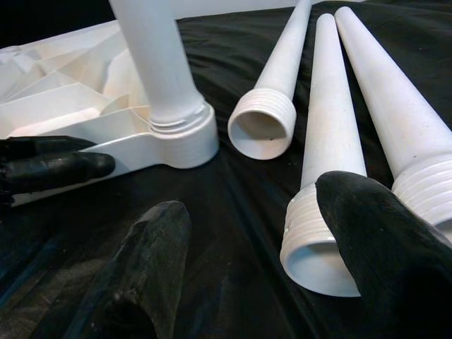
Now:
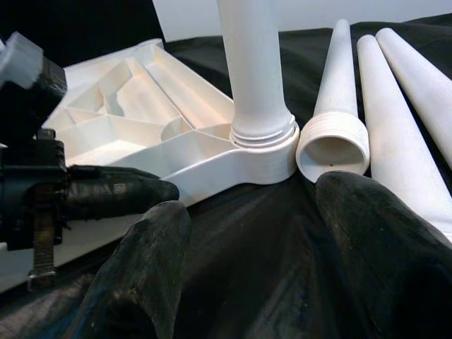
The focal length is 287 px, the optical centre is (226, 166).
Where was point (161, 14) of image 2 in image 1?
out of view
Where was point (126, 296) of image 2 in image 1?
on the gripper
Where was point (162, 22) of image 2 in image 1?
out of view
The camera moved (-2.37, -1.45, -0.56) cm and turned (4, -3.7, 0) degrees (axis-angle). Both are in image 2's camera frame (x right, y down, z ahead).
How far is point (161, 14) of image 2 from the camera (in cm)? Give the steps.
In image 1: out of view, so can't triangulate
Estimated depth ≈ 64.7 cm
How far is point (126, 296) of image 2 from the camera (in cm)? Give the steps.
In image 1: it moves with the camera, so can't triangulate
Estimated depth ≈ 5.7 cm
